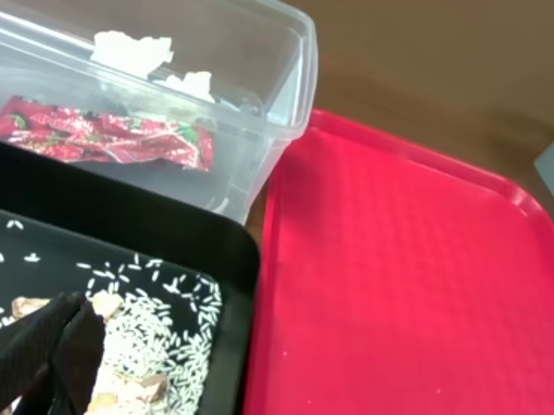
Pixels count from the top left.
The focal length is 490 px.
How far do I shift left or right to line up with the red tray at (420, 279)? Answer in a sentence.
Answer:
I need to move sideways to line up with the red tray at (420, 279), and the move is 6.6 centimeters to the right.
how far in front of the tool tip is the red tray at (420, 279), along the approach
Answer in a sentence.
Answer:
In the gripper's forward direction, the gap from the tips to the red tray at (420, 279) measures 21.3 centimeters.
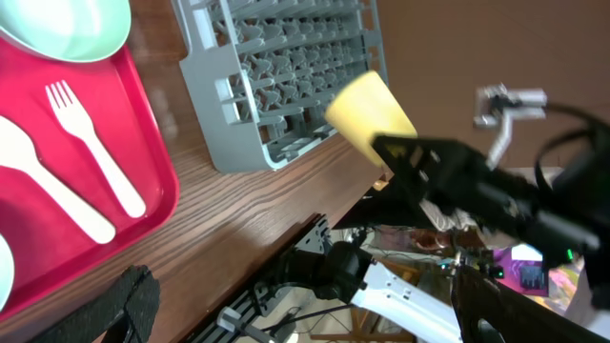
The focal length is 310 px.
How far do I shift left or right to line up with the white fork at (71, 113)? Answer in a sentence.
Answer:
I need to move sideways to line up with the white fork at (71, 113), and the move is 23.1 centimeters to the left.
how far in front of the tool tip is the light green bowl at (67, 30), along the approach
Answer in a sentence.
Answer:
In the gripper's forward direction, the gap from the tips to the light green bowl at (67, 30) measures 26.3 centimeters.
